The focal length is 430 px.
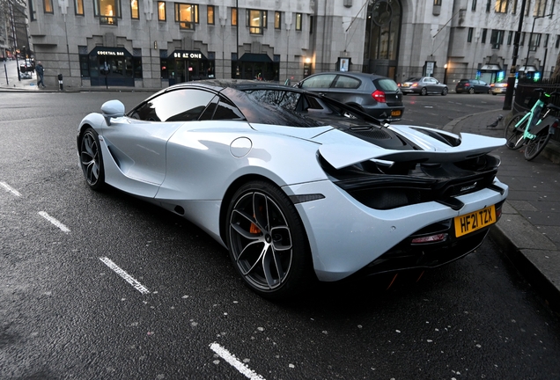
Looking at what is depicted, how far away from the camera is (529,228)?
409cm

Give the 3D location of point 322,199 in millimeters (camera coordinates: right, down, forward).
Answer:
(238, 52, 2395)

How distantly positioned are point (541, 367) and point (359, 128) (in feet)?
6.22

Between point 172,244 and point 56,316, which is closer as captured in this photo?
point 56,316

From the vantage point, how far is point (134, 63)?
36.1 meters

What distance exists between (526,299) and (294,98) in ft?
7.97

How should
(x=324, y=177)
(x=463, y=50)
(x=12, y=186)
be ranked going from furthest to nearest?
1. (x=463, y=50)
2. (x=12, y=186)
3. (x=324, y=177)

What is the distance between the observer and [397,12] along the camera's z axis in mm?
49750

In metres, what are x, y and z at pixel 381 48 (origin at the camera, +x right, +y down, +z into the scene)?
(12.34, -17.15, 52.03)

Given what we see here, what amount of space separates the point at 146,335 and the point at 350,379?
1143mm

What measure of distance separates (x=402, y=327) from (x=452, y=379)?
1.54 ft

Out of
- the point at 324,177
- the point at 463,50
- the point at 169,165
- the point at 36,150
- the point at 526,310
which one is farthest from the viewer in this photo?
the point at 463,50

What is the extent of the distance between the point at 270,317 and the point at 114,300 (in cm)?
102

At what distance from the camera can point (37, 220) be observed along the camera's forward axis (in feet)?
13.4

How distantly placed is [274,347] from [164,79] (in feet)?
125

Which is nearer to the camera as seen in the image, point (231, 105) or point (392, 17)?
point (231, 105)

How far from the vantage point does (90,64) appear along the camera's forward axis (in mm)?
34625

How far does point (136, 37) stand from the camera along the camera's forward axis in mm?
35812

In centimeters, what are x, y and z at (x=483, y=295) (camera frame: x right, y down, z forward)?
(146, 75, 306)

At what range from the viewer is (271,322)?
102 inches

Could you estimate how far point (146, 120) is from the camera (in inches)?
163

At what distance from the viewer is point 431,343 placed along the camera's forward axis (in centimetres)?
245

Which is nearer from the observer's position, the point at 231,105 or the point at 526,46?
the point at 231,105
